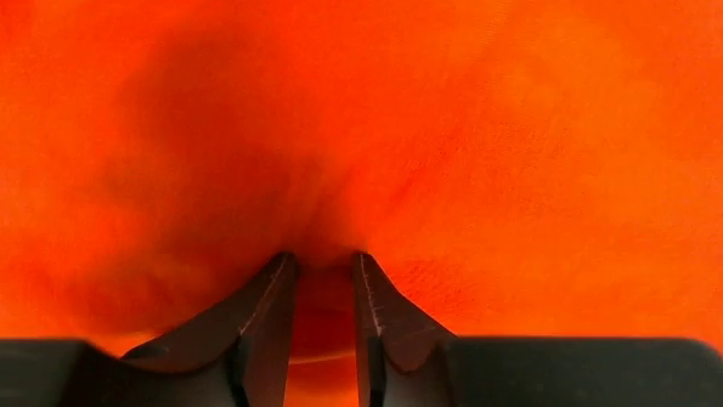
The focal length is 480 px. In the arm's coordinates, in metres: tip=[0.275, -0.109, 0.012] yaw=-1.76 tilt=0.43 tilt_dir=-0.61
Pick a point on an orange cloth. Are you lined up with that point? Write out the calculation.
Orange cloth: pixel (487, 102)
Going straight down, the gripper lands at: (322, 263)
Gap right in the image ≈ 0.046 m
Gap up in the image ≈ 0.050 m
Image right, in the arm's axes = (cos(yaw), sin(yaw)) = (cos(-1.76), sin(-1.76)) = (-0.188, -0.982)
Image up, in the arm's axes = (-sin(yaw), cos(yaw)) = (0.982, -0.188)
Move = gap right × image right + gap up × image up = 0.046 × (-0.188, -0.982) + 0.050 × (0.982, -0.188) = (0.040, -0.055) m
Target = tip + move = (0.275, -0.109) + (0.040, -0.055) = (0.315, -0.164) m
Length of the move = √(0.040² + (-0.055)²) = 0.068 m
Lined up (within 0.02 m)? 0.068 ≥ 0.02, so no
